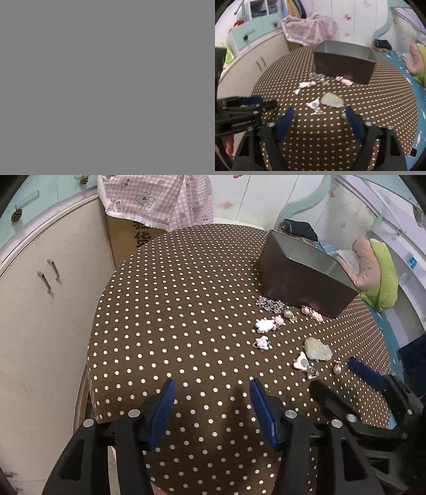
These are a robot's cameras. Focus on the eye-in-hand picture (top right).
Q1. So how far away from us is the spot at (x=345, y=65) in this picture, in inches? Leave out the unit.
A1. 6.8

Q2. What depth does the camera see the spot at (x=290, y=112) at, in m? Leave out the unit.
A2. 0.096

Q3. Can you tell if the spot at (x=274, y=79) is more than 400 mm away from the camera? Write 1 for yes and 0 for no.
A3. 0

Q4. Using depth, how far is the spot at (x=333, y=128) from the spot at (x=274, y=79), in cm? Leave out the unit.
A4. 22.3

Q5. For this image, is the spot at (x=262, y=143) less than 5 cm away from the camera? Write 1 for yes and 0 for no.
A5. 0

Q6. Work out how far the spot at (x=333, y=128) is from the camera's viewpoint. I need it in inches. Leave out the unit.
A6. 5.0

